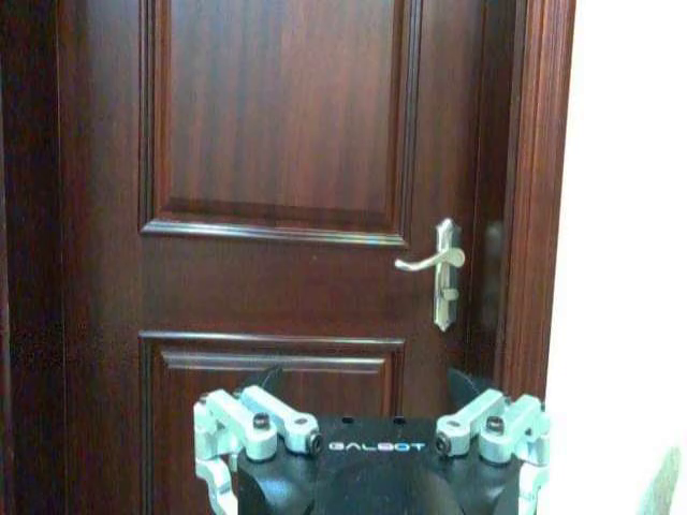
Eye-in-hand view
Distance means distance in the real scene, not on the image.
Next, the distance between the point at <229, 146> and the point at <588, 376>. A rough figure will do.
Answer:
685 millimetres
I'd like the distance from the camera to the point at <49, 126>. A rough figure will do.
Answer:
574 millimetres
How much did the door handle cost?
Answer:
The photo can't show what the door handle cost, so I can't tell.
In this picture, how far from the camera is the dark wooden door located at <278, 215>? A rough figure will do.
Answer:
627 millimetres
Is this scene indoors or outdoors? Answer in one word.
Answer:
Indoors
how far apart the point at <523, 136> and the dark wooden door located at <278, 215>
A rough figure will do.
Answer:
409 millimetres
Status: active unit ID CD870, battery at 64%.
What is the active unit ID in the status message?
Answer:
The active unit ID is CD870.
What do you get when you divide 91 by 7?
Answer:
Dividing 91 by 7 gives 13.
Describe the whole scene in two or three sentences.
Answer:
A dark reddish-brown wooden door with raised panels and a silver lever handle fills most of the view, with a white wall to its right. At the bottom, a black and pale-coloured robot gripper with lettering on it reaches into the picture.
